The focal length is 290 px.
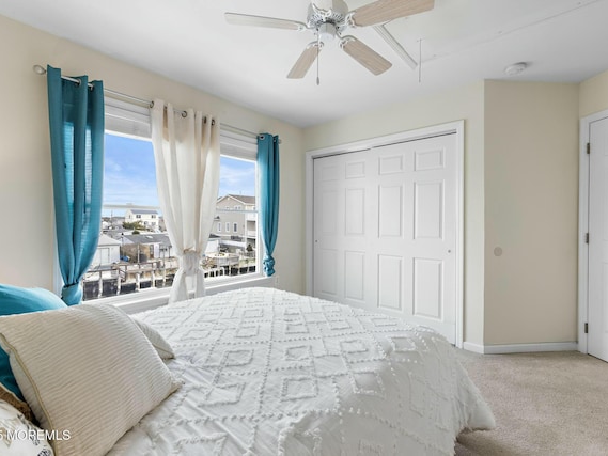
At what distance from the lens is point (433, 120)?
3.02m

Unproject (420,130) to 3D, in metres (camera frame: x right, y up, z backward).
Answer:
(1.25, 1.04, -3.10)

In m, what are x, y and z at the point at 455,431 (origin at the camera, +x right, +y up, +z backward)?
(0.70, -0.95, -1.34)

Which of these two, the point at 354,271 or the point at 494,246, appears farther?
the point at 354,271

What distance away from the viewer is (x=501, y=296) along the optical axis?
2.76 m

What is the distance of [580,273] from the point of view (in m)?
2.73

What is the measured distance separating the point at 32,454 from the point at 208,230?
2408 mm

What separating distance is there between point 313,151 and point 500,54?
228cm

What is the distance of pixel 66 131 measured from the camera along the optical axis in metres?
2.05

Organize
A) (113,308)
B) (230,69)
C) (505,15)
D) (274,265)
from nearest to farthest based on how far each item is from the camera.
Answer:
(113,308)
(505,15)
(230,69)
(274,265)

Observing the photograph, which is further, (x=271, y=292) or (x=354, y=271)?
(x=354, y=271)

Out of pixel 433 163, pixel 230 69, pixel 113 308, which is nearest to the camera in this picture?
pixel 113 308

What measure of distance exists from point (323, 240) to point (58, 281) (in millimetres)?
2826

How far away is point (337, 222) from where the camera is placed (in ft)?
12.8

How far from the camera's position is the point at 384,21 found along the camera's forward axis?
1.46m

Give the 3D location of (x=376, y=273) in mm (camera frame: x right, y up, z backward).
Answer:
(889, -562, -3525)

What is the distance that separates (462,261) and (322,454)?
258cm

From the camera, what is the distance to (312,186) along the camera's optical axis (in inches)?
162

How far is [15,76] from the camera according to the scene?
1908 millimetres

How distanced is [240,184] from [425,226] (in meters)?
2.19

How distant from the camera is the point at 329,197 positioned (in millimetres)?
3959

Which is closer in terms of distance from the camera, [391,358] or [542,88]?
[391,358]

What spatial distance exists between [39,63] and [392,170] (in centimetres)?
320
